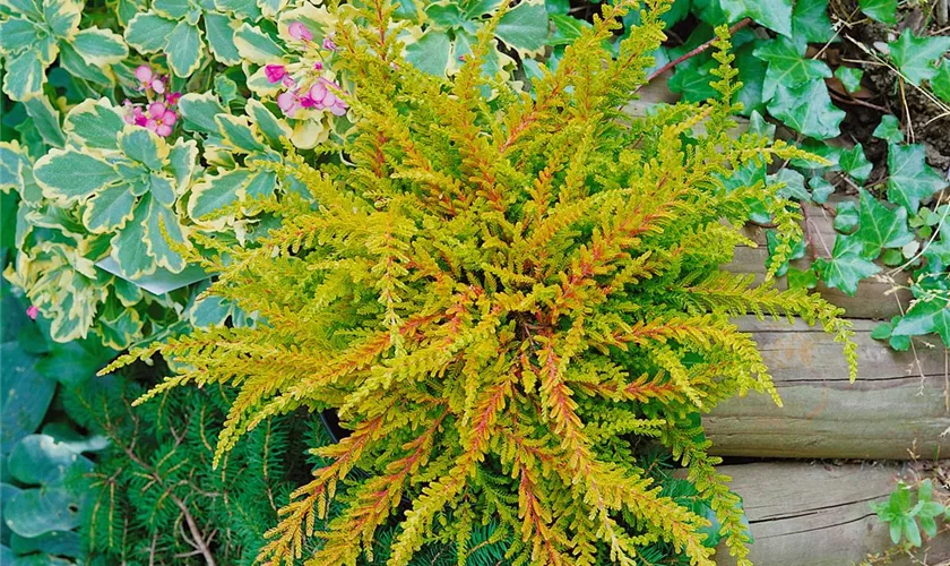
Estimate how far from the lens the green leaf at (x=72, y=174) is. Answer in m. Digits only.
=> 0.754
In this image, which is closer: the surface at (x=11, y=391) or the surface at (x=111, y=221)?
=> surface at (x=111, y=221)
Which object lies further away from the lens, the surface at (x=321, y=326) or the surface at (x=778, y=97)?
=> surface at (x=778, y=97)
